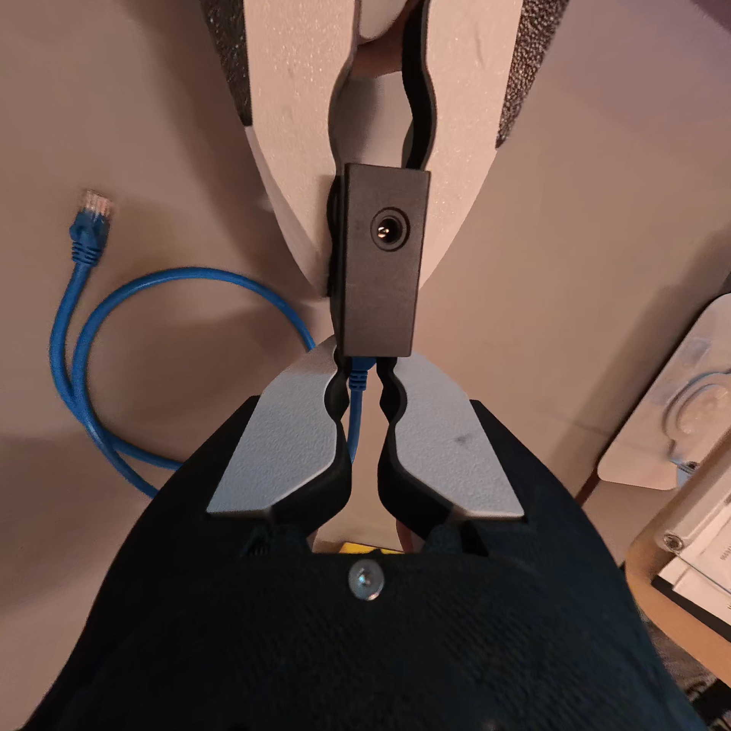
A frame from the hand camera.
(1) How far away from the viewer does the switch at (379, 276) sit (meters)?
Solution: About 0.090m
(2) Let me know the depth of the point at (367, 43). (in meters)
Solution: About 0.119m
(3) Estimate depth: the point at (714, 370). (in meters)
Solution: About 0.326m
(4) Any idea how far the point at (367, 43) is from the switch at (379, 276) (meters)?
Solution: About 0.103m
